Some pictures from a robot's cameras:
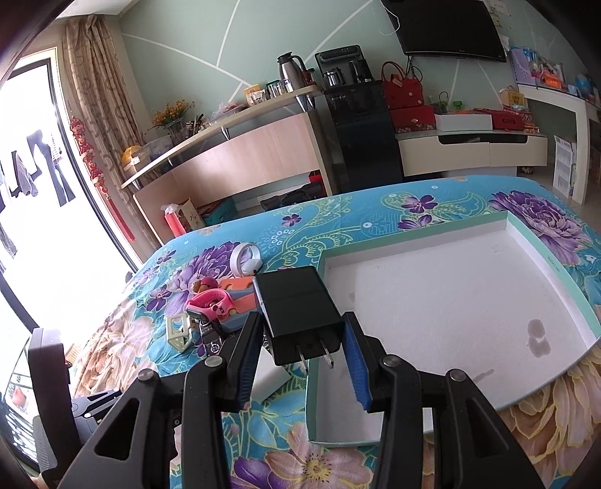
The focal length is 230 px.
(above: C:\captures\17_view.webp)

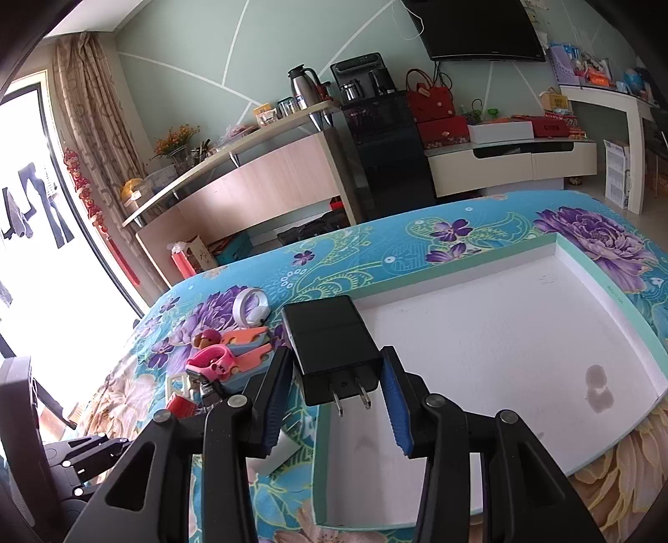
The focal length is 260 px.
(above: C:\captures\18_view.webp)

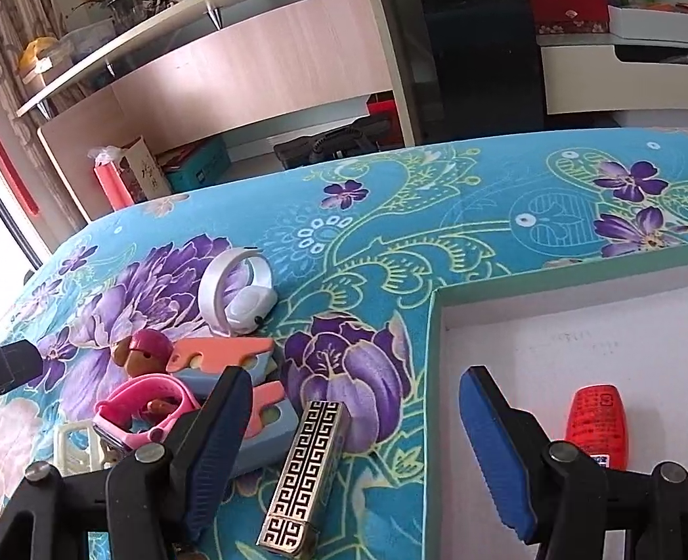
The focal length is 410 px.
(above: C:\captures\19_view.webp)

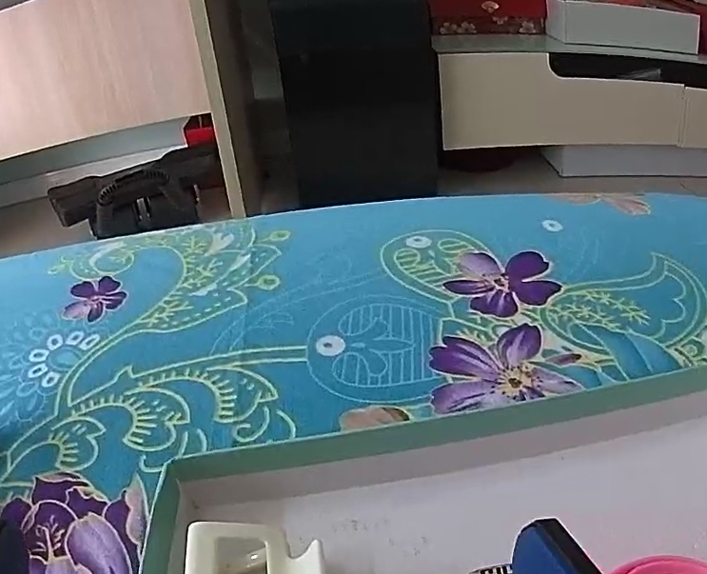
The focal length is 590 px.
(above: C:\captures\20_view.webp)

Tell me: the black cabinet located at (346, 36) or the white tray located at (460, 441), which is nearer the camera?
white tray

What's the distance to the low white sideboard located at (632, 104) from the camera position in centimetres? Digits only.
126.6

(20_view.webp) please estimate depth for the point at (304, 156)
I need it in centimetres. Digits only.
127.6

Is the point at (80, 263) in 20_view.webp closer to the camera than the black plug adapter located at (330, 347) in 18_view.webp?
no

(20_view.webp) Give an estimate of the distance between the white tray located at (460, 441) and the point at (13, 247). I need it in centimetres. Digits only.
149.9

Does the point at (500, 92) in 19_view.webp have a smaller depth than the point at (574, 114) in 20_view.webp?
yes

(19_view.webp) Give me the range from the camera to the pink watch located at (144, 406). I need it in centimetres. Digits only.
20.4

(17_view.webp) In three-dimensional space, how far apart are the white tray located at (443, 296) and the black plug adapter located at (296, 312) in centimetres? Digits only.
18.3

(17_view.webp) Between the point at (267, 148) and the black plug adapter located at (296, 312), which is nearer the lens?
black plug adapter located at (296, 312)

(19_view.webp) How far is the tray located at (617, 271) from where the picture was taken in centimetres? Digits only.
18.0

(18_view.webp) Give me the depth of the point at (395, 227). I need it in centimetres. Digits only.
41.3

